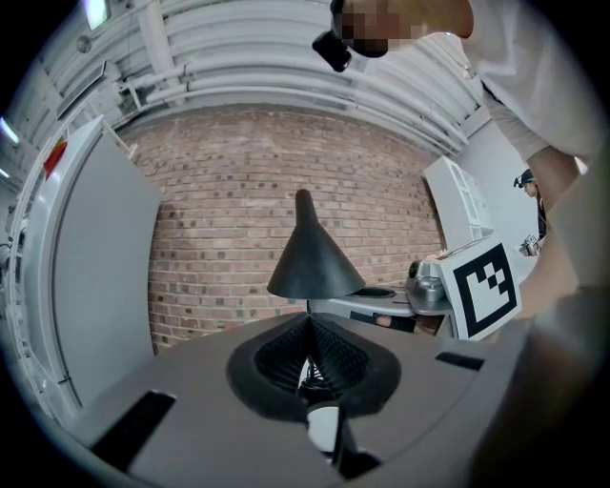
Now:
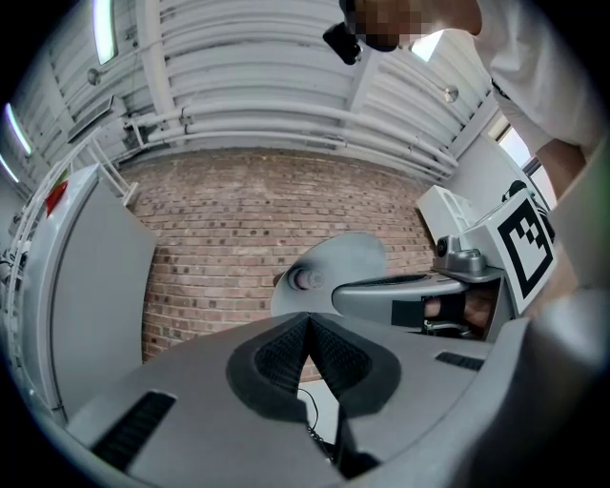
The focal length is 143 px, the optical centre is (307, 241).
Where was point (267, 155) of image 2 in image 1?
[274, 111]
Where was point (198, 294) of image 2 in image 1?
[206, 247]
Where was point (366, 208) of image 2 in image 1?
[374, 169]
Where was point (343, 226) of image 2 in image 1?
[351, 184]
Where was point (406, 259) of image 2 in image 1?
[410, 223]
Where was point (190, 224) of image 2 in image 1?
[195, 178]
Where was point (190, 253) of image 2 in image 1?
[196, 206]
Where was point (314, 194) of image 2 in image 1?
[322, 151]
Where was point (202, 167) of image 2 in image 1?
[205, 123]
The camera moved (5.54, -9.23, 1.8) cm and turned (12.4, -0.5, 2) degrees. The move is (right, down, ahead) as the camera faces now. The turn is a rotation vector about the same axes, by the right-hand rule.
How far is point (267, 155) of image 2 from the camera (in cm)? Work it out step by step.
Match in image 1: (274, 111)
Lens distortion: too large to triangulate
Depth ≈ 120.3 cm
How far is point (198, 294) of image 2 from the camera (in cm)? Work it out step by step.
Match in image 1: (206, 247)
Lens distortion: too large to triangulate
Depth ≈ 62.2 cm
